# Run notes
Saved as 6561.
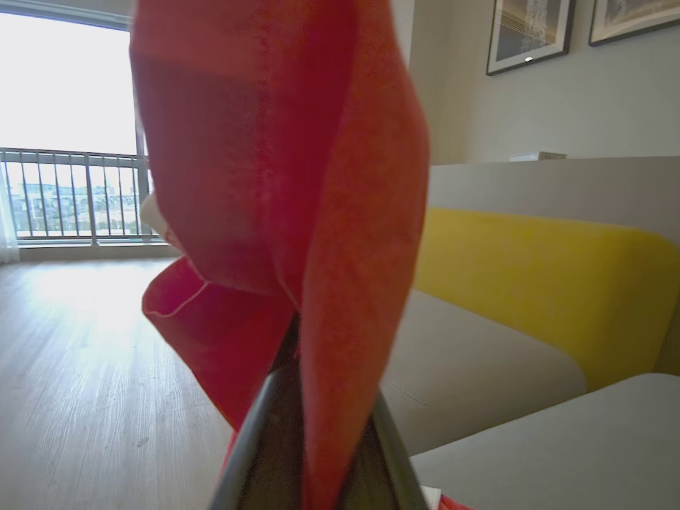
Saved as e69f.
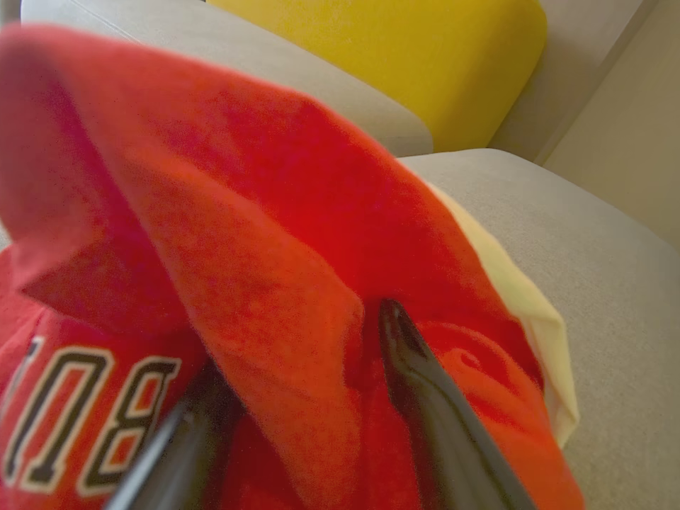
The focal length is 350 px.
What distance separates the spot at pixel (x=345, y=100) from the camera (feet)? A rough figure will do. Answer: 2 feet.
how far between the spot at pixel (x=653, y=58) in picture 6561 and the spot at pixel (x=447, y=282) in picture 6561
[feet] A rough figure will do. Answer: 4 feet.
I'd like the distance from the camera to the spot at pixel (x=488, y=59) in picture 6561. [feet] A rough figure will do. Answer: 6 feet.
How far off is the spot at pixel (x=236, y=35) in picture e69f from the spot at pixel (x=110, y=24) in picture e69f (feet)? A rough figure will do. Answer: 1 foot.
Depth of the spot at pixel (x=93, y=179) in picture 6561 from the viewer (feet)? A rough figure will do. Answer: 10 feet.
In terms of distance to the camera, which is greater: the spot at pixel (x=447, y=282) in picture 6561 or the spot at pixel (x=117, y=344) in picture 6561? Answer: The spot at pixel (x=117, y=344) in picture 6561.
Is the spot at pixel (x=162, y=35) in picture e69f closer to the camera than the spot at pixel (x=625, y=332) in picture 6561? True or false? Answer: True.
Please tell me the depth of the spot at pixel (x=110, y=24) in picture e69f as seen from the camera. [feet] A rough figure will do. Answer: 2 feet.
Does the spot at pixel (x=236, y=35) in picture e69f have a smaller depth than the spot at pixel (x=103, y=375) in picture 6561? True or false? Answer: True.
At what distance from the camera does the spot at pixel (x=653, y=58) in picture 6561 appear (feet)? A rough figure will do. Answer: 4 feet.
